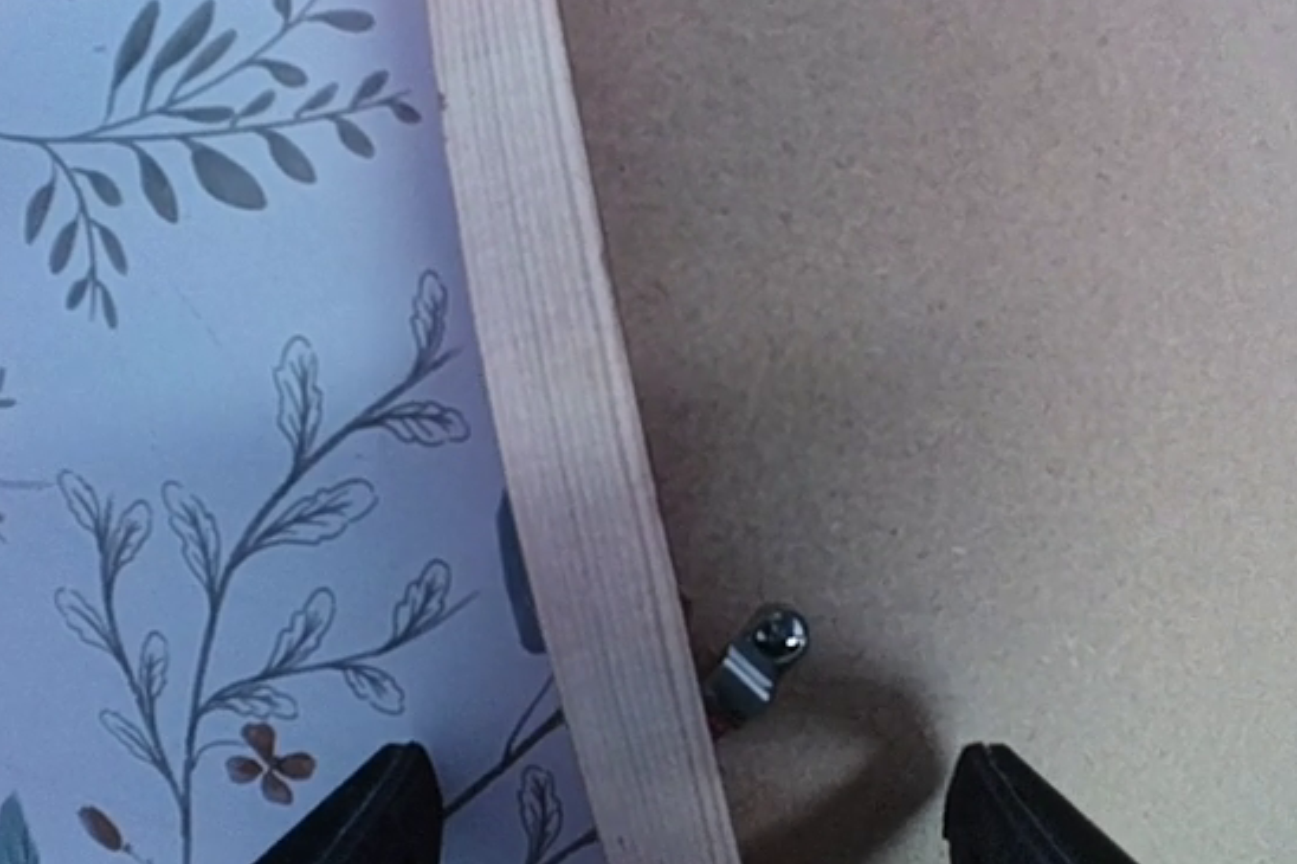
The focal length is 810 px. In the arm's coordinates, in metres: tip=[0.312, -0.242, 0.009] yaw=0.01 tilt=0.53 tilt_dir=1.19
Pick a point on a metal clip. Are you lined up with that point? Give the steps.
Metal clip: at (775, 642)
Where the gripper would land: (693, 792)
Offset right in the image ≈ 0.011 m
Offset up in the image ≈ 0.019 m
Image right, in the arm's axes = (cos(yaw), sin(yaw)) = (cos(0.01), sin(0.01)) = (1.000, 0.010)
Image up, in the arm's axes = (-sin(yaw), cos(yaw)) = (-0.010, 1.000)
Move = offset right · image right + offset up · image up = 0.011 · (1.000, 0.010) + 0.019 · (-0.010, 1.000) = (0.011, 0.019) m
Goal = tip + move = (0.312, -0.242) + (0.011, 0.019) = (0.323, -0.223) m
Distance to move = √(0.011² + 0.019²) = 0.022 m
Lined up (within 0.02 m)? 0.022 ≥ 0.02, so no
